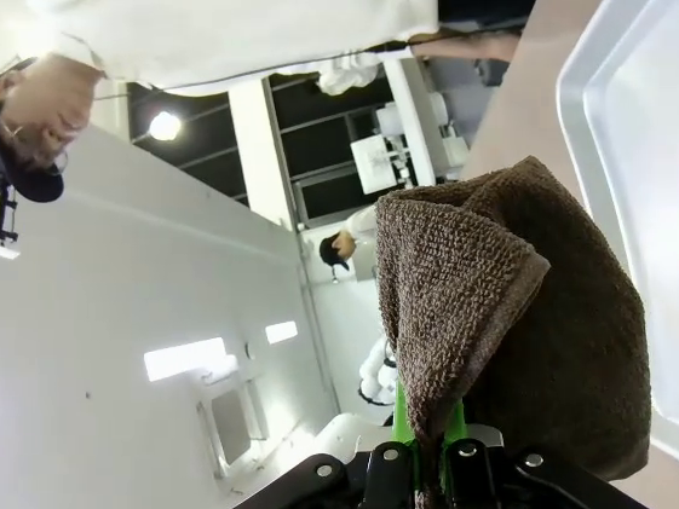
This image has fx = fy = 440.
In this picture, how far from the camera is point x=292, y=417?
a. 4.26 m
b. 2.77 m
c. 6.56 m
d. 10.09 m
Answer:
a. 4.26 m
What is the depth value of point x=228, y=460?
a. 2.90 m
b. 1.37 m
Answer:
a. 2.90 m
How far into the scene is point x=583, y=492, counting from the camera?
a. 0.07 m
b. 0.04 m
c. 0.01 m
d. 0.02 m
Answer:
a. 0.07 m
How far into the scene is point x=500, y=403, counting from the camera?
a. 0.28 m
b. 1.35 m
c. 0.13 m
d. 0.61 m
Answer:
c. 0.13 m
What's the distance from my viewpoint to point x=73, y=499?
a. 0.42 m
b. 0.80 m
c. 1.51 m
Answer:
c. 1.51 m
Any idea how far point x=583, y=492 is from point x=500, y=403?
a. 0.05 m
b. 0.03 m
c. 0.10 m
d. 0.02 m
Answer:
a. 0.05 m
